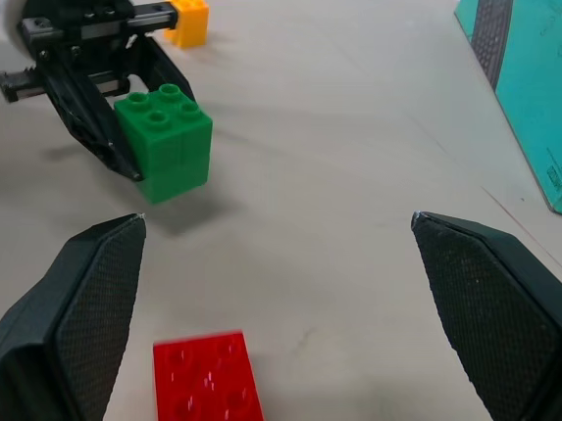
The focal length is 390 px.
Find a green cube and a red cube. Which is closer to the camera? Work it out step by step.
Green cube: at (162, 141), depth ≈ 15.9 cm
Red cube: at (203, 376), depth ≈ 12.2 cm
Depths: 12.2 < 15.9
Closer: red cube
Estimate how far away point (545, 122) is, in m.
0.318
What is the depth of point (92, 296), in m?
0.068
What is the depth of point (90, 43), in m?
0.183
